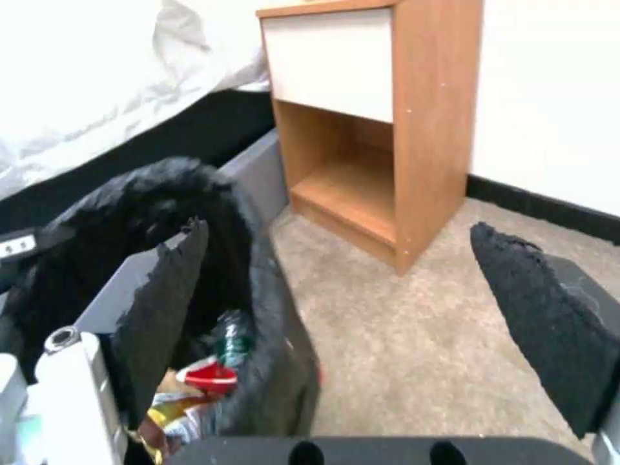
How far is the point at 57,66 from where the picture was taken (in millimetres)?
541

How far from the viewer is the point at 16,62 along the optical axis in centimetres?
51.1

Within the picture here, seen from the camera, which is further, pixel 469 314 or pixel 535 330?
pixel 469 314

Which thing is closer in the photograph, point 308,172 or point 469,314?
point 469,314

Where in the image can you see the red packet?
(209, 374)

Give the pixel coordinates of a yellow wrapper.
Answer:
[168,407]

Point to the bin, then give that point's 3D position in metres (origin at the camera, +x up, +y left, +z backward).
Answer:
(161,194), at (0.032, 0.165, -0.349)

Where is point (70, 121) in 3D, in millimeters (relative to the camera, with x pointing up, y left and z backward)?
(155, 441, -573)

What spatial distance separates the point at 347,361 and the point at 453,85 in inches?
19.14

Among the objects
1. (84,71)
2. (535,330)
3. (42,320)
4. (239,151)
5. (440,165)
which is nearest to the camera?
(535,330)

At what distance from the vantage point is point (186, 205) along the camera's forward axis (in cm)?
35.9

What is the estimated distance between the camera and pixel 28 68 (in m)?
0.52

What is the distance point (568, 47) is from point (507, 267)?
0.72 meters

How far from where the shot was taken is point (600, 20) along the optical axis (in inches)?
21.96

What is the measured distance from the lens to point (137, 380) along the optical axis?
0.255ft

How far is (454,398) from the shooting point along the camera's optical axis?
52.0 centimetres

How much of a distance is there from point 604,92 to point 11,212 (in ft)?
3.68

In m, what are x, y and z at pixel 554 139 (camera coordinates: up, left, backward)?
(0.153, -0.534, -0.680)

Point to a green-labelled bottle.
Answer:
[232, 336]

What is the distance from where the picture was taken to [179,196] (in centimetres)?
35.4

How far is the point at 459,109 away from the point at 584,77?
220 millimetres
